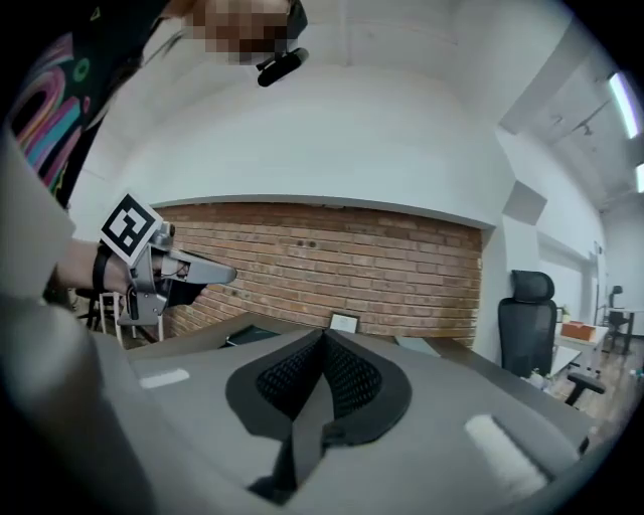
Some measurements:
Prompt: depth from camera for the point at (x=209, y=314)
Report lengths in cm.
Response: 85.2 centimeters

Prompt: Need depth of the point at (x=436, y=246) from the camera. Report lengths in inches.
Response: 29.5 inches

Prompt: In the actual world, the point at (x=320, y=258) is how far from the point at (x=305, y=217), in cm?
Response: 25.2 centimeters

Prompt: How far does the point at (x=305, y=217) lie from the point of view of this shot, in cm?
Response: 86.0 centimeters

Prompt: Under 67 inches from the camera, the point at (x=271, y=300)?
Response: yes

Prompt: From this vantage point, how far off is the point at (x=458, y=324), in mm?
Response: 666 millimeters

